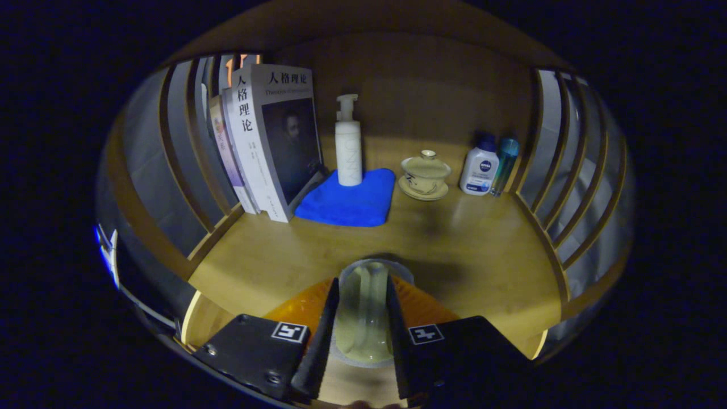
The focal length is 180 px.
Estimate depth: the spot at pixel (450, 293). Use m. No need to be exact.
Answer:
0.15
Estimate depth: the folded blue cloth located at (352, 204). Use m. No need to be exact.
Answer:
0.26
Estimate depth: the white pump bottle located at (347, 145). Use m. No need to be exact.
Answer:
0.28
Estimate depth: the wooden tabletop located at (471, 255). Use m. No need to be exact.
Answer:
0.19
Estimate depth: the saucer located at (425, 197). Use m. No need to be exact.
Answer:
0.28
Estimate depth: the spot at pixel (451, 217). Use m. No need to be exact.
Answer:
0.26
